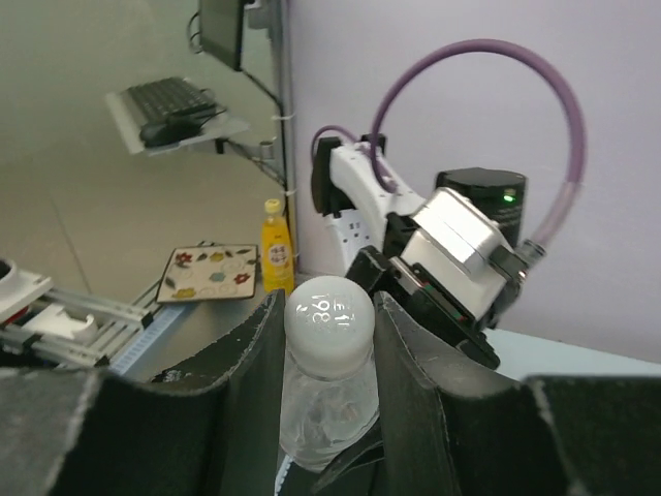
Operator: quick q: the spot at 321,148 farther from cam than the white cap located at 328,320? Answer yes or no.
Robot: yes
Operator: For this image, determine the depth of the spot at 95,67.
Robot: approximately 110.7cm
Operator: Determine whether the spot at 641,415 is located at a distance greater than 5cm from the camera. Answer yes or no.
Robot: no
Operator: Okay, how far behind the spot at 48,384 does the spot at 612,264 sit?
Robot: approximately 70.5cm
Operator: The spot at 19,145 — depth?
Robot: approximately 140.0cm
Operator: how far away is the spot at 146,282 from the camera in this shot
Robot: approximately 107.0cm
